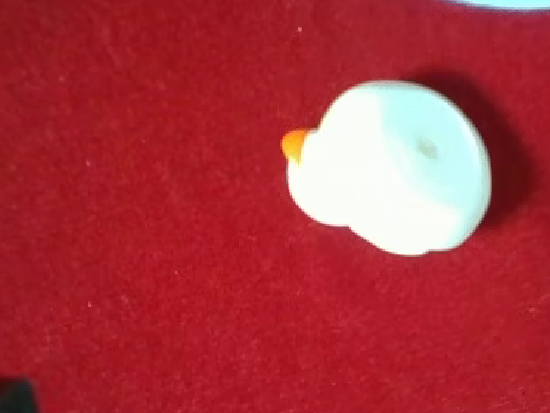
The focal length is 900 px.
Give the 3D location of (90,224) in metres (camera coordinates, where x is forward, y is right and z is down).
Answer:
(0.274, -0.054, 0.005)

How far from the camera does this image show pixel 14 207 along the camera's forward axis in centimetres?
27.8

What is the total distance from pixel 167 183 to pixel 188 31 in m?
0.044

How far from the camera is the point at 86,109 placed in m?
0.267

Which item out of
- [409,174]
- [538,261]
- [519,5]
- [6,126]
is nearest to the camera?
[519,5]

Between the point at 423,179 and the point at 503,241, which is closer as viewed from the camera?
the point at 423,179

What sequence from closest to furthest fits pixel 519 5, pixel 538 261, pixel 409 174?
pixel 519 5, pixel 409 174, pixel 538 261

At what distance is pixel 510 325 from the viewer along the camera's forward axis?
251 mm

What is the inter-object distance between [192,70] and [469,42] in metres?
0.078

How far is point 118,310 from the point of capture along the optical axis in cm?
27.8

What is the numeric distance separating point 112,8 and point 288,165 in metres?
0.067

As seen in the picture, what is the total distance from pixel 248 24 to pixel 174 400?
0.380 feet

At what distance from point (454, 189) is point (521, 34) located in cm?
5.1

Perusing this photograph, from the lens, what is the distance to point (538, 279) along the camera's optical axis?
246mm

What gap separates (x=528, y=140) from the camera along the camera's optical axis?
0.785ft

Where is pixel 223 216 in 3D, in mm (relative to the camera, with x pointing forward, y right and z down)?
(264, -15, 3)

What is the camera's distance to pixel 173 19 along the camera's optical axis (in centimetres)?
25.5

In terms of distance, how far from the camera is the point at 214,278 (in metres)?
0.268

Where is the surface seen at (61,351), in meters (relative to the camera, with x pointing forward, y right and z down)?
(0.285, -0.065, 0.045)

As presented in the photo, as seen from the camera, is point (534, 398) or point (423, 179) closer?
point (423, 179)

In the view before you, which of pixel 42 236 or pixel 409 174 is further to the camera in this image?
pixel 42 236

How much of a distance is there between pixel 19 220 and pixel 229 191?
66mm

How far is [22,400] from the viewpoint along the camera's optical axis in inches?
4.22
